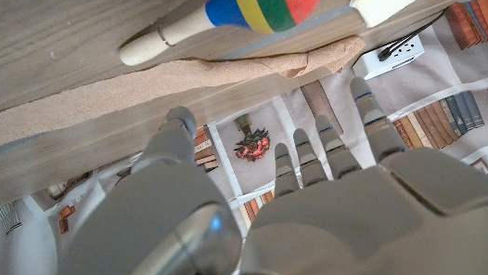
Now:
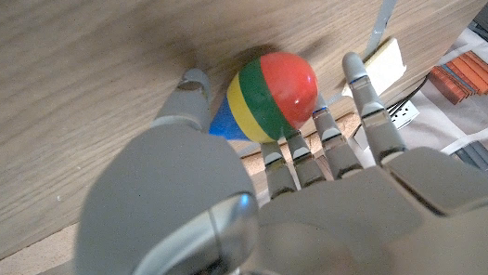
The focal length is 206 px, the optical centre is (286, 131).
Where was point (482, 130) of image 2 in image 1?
[478, 80]
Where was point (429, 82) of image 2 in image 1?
[444, 18]
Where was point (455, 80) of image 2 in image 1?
[473, 22]
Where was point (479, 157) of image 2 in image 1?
[465, 106]
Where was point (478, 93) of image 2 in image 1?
out of view
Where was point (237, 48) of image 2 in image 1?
out of view
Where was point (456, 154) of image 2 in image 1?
[445, 100]
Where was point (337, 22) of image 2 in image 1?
out of view
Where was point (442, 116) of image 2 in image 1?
[445, 60]
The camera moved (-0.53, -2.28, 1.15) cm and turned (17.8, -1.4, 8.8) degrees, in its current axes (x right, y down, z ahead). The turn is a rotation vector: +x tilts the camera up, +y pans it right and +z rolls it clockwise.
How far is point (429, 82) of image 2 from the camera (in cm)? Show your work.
Same point in image 1: (444, 18)
Lens distortion: small, but non-square pixels can throw off triangulation
Depth by eye ≈ 52.9 cm
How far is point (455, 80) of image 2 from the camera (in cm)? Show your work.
Same point in image 1: (473, 22)
Lens distortion: small, but non-square pixels can throw off triangulation
Depth by eye ≈ 51.5 cm
